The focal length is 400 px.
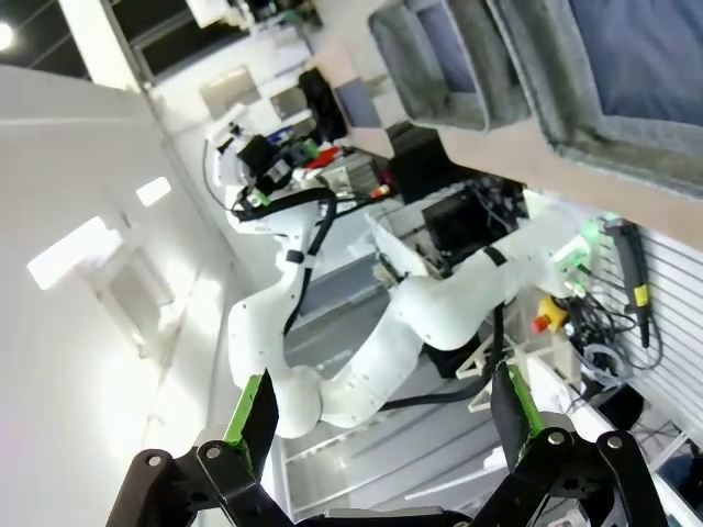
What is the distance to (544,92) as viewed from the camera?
35.5cm

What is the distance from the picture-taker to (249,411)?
114 mm

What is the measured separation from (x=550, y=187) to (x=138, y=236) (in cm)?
339.5

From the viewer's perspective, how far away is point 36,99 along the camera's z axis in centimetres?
219.3

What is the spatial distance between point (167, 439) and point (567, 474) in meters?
2.58

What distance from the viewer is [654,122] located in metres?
0.29

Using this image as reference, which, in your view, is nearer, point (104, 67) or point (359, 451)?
point (359, 451)

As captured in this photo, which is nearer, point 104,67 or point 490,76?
point 490,76

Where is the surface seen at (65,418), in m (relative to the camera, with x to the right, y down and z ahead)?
(-1.313, 0.675, 1.451)

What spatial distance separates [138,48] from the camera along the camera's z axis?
185.58 inches

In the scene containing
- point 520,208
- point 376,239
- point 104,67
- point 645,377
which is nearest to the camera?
point 645,377

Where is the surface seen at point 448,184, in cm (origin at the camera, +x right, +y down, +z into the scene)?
(46.5, -41.2, 182.5)

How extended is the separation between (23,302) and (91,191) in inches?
57.48

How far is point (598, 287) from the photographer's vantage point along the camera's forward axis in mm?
709

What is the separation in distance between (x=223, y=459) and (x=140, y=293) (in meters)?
3.10

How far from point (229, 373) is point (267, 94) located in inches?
151.14

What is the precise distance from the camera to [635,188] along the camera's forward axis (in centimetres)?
36.3

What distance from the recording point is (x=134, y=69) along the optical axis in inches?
183.65

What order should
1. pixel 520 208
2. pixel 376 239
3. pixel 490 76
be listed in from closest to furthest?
pixel 490 76
pixel 520 208
pixel 376 239

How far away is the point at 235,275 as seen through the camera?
18.082 ft

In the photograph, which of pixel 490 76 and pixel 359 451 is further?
pixel 359 451

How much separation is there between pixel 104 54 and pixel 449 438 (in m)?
6.49

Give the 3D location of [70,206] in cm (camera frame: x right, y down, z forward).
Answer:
(-192.3, -45.6, 229.9)
